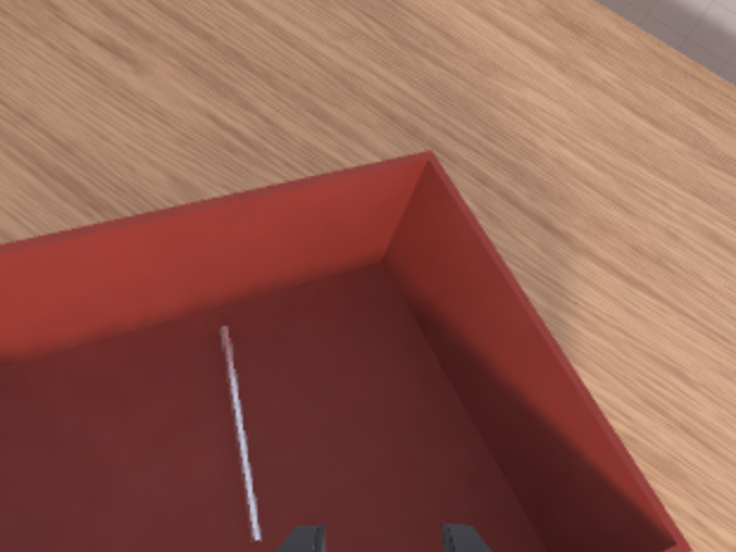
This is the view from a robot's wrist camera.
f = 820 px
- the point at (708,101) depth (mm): 466
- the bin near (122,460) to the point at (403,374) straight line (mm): 106
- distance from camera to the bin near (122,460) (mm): 265
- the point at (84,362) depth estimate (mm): 281
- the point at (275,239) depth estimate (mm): 285
